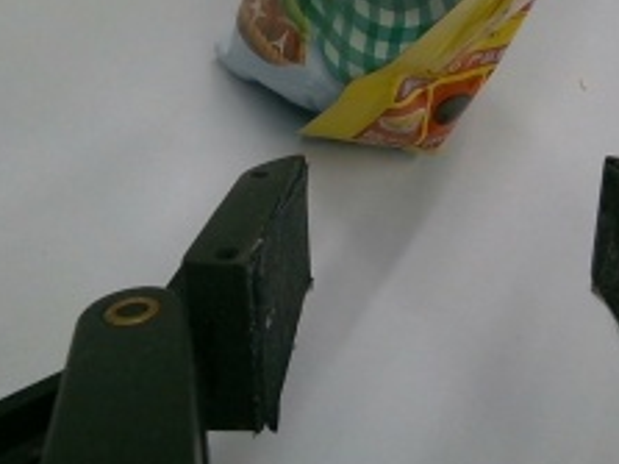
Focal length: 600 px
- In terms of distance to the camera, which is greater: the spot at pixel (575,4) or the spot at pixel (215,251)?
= spot at pixel (575,4)
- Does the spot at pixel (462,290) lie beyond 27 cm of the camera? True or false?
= false
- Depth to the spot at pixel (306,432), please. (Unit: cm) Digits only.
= 15.2
